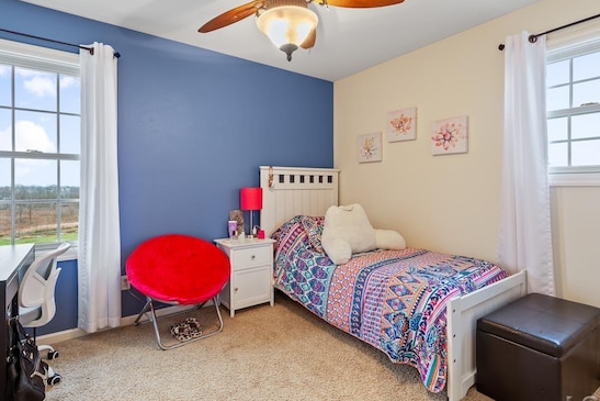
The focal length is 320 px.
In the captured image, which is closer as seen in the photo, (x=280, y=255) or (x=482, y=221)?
(x=482, y=221)

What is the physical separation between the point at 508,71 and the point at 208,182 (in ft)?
8.82

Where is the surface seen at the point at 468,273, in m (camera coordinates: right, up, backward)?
(1.15, -0.49, -2.24)

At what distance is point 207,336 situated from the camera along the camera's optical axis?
2543 mm

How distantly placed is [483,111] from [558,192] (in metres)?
0.83

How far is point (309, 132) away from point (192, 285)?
221 centimetres

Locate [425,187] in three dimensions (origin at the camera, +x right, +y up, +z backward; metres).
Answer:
(1.20, 0.13, -3.10)

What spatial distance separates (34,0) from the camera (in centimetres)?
219

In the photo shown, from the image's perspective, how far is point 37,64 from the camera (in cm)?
234

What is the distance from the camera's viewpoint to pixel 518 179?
2357 millimetres

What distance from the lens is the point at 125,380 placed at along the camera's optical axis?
6.48 ft

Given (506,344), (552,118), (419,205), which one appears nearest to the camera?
(506,344)

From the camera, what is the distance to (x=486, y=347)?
1850mm

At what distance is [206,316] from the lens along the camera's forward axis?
293 cm

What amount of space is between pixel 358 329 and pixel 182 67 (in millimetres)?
2685

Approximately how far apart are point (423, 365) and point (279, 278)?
1.59 meters

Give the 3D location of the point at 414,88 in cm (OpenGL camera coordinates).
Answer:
(112, 110, -313)

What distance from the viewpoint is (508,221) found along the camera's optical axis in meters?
2.44

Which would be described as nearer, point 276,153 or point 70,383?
point 70,383

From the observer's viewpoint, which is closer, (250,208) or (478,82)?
(478,82)

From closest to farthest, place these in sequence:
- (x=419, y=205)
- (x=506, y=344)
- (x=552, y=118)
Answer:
1. (x=506, y=344)
2. (x=552, y=118)
3. (x=419, y=205)

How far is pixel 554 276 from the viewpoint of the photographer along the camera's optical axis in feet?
7.63

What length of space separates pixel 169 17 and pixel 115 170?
1.28m
